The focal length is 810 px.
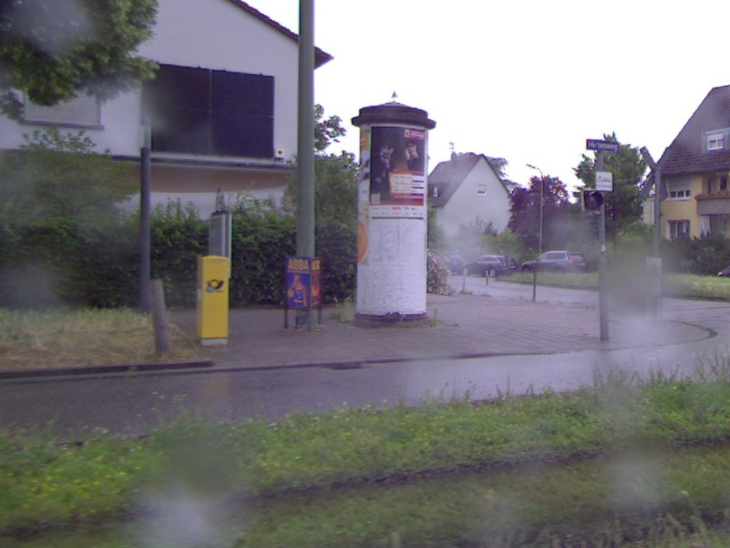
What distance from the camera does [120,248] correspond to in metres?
18.3

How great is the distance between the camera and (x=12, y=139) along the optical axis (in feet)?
72.5

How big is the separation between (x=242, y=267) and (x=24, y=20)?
7.89 meters

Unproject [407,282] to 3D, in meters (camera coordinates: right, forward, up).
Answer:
(0.85, 15.76, -0.15)

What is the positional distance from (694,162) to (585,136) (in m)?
40.6

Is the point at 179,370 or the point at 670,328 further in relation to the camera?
the point at 670,328

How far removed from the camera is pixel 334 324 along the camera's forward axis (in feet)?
48.9

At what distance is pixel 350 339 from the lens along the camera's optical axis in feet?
43.2

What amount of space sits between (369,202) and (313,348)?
428 centimetres

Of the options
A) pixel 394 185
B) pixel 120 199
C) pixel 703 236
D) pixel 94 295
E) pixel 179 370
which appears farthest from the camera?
pixel 703 236

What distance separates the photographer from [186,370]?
36.0 feet

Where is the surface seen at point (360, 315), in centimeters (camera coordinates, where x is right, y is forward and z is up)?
(-4, 1584, -76)

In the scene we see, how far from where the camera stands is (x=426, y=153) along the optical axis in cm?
1610

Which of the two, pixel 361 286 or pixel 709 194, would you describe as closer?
pixel 361 286

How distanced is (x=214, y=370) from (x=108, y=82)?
4620mm

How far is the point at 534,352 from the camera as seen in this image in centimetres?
1187

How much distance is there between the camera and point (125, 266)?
60.3 feet

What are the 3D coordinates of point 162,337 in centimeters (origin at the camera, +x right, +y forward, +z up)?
(-291, 1276, -89)

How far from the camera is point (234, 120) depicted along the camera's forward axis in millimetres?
23886

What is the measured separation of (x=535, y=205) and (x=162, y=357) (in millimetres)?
47829

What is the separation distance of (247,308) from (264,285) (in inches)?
79.0

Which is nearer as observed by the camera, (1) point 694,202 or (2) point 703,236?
(2) point 703,236

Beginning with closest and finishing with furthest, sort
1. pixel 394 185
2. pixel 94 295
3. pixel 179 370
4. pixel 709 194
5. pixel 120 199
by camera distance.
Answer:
pixel 179 370
pixel 394 185
pixel 94 295
pixel 120 199
pixel 709 194
